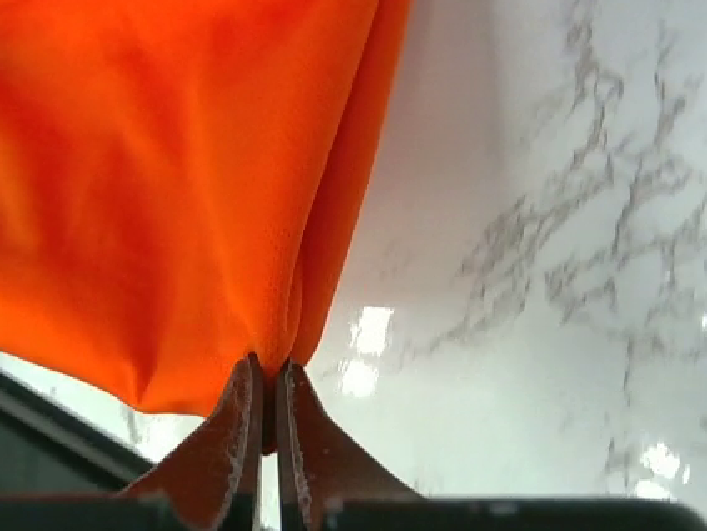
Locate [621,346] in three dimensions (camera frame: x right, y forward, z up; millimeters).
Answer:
(79, 202, -24)

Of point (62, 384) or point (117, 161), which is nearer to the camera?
point (117, 161)

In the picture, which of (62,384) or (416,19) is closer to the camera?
(416,19)

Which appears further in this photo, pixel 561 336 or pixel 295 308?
pixel 561 336

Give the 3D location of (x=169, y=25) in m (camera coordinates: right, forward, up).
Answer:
(-0.065, 0.227, 0.085)

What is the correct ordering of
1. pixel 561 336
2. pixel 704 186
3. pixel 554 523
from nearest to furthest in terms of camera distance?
1. pixel 554 523
2. pixel 704 186
3. pixel 561 336

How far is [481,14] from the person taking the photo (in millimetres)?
202

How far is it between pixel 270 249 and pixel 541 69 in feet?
0.332

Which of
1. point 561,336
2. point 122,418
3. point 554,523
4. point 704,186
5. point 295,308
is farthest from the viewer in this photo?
point 122,418

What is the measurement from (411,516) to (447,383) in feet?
0.643

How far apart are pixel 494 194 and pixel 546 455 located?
0.085 metres

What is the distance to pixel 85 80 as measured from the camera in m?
0.238

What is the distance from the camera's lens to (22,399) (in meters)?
0.323

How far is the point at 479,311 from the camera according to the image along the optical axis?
217 millimetres

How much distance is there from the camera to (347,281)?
23.5 centimetres

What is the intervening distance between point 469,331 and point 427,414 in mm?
34

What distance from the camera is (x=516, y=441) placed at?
21.9 cm

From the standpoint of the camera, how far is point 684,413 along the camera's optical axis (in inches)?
7.80

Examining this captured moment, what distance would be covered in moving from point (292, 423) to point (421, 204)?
129 millimetres

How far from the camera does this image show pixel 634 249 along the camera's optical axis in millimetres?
196

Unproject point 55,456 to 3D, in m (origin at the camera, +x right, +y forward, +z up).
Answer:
(-0.153, 0.317, -0.098)

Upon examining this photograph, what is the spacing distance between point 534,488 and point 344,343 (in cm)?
8.0

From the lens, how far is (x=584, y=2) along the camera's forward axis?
191 mm
